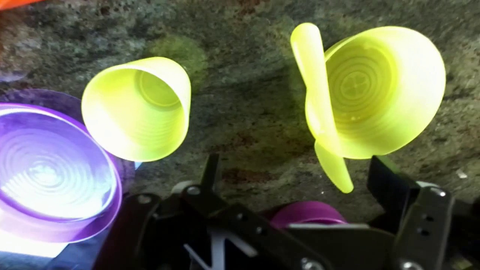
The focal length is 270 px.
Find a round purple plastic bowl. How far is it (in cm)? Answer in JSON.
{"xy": [307, 213], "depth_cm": 31.7}
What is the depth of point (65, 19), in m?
0.250
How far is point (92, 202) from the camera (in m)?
0.341
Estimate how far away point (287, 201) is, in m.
0.352
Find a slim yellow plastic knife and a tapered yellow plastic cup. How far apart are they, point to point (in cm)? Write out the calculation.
Slim yellow plastic knife: pixel (320, 108), depth ≈ 23.4 cm
Tapered yellow plastic cup: pixel (136, 112), depth ≈ 26.3 cm
Difference across the image ≈ 16.8 cm
Depth difference = 26.3 − 23.4 = 2.9 cm
Total distance = √(difference across the image² + depth difference²) = √(16.8² + 2.9²) = 17.0 cm
